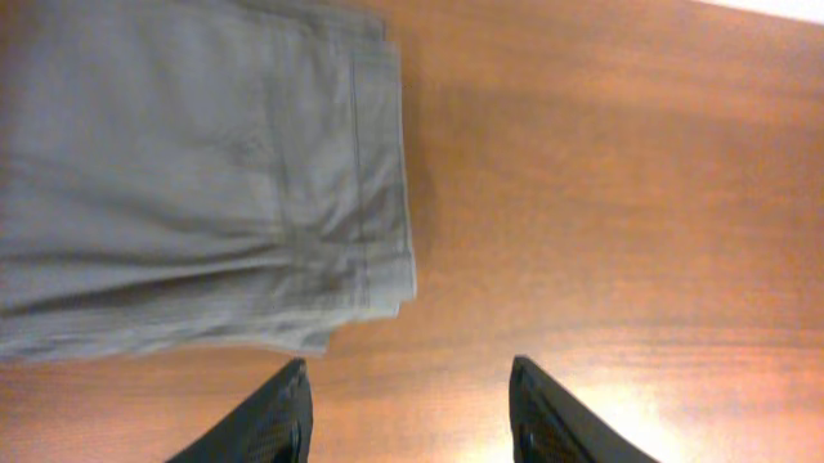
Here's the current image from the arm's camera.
| the grey garment at <204, 198> left/right from fingers | Left 14.7 cm |
| end effector to the grey garment at <204, 198> axial | 20.2 cm |
